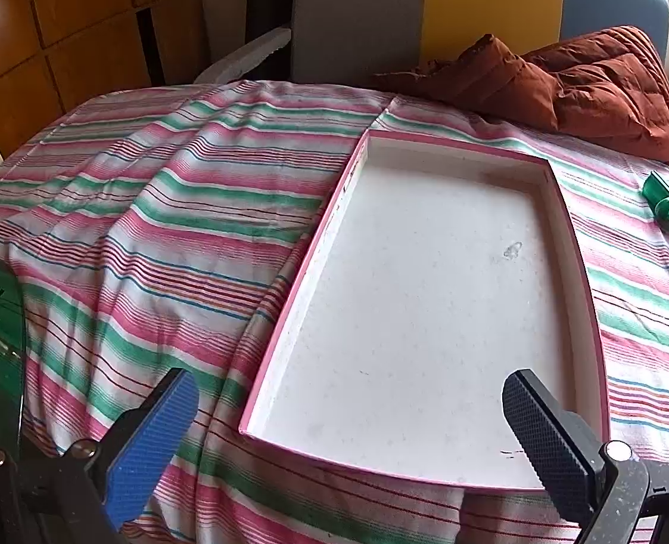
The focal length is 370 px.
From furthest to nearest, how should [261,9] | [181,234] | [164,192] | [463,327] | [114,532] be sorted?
[261,9] > [164,192] > [181,234] > [463,327] > [114,532]

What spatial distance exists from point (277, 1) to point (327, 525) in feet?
4.003

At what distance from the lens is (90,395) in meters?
0.193

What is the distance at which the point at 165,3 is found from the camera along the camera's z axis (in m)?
0.922

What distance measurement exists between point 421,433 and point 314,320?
9.8 centimetres

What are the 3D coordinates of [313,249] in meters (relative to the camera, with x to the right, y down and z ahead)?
(-0.014, -0.015, 0.239)

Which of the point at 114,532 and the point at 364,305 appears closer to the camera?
the point at 114,532

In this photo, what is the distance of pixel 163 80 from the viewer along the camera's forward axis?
3.409 feet

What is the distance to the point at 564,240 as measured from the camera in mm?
247

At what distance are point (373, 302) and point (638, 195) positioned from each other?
37.8 centimetres

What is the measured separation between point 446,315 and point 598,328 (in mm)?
101

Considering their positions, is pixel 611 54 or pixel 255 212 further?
pixel 611 54

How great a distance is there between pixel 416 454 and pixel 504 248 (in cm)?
17.5

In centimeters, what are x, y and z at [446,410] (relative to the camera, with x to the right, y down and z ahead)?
(6.2, 7.8, 18.8)

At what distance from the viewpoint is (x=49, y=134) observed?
1.772ft

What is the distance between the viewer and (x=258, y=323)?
22.1 cm

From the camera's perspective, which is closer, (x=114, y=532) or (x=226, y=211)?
(x=114, y=532)

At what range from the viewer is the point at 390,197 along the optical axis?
312mm

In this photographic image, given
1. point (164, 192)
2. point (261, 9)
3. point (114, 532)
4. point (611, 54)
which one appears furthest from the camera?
point (261, 9)

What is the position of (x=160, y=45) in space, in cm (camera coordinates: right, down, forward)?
(-61.3, -77.7, 98.4)

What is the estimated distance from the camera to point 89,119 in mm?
543

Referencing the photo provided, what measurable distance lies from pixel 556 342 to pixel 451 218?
5.27 inches

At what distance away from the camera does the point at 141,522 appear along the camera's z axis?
15.0 centimetres
